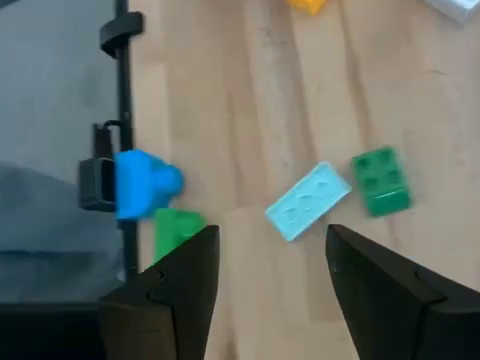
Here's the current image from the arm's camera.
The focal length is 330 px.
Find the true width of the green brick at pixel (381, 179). The green brick at pixel (381, 179): about 3.2 centimeters.
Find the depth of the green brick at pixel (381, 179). Maybe 23.7 centimeters.
